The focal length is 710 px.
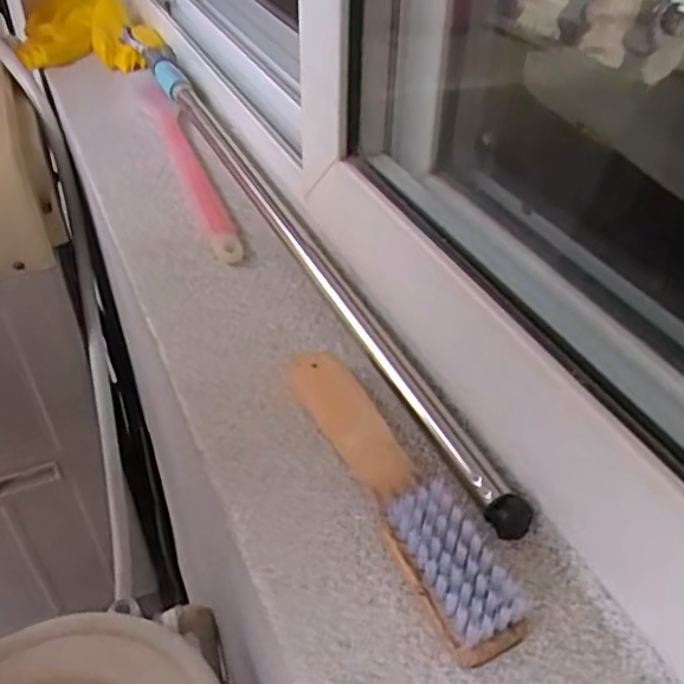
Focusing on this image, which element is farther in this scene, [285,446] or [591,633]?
[285,446]

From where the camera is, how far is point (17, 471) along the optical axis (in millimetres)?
888

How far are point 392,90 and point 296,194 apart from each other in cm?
14.8

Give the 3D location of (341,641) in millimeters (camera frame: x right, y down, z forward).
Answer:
(0, 135, 319)

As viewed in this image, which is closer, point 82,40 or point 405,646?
point 405,646

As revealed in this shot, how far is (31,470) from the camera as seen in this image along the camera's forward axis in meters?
0.899

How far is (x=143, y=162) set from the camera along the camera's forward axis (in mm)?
641

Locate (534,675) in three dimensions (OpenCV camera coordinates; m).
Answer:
(0.082, 0.143, 0.304)

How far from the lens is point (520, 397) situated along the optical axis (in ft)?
1.089

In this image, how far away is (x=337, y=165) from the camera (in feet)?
1.413

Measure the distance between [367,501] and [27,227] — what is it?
1.634 ft

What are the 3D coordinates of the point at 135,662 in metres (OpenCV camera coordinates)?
(-0.129, 0.199, 0.442)

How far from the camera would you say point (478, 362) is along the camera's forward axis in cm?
35.1

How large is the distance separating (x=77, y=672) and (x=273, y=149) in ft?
1.313

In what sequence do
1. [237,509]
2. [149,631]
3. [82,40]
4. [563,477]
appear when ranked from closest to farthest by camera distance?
[563,477] → [237,509] → [149,631] → [82,40]

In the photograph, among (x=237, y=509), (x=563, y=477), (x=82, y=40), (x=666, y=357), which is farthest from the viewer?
(x=82, y=40)

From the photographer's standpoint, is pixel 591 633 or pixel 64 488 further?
pixel 64 488

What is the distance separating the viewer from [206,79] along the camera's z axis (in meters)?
0.688

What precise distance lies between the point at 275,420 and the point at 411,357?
90mm

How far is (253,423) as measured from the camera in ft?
1.364

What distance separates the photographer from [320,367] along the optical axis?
0.435 meters

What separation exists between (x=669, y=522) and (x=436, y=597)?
10.8cm

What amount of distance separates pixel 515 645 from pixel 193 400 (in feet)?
0.735
